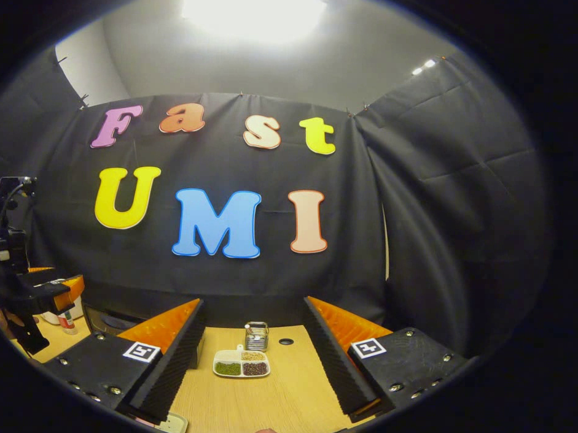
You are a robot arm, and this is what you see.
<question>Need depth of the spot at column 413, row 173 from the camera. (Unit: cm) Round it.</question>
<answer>Its depth is about 82 cm.</answer>
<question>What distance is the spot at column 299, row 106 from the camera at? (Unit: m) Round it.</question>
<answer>About 1.07 m from the camera.</answer>
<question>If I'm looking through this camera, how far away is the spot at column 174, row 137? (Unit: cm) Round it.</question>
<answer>74 cm or so.</answer>
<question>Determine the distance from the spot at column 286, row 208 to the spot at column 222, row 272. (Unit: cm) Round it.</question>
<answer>Close to 38 cm.</answer>
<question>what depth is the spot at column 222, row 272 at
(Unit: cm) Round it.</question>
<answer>Depth: 67 cm.</answer>
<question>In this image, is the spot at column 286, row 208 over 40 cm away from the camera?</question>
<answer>yes</answer>
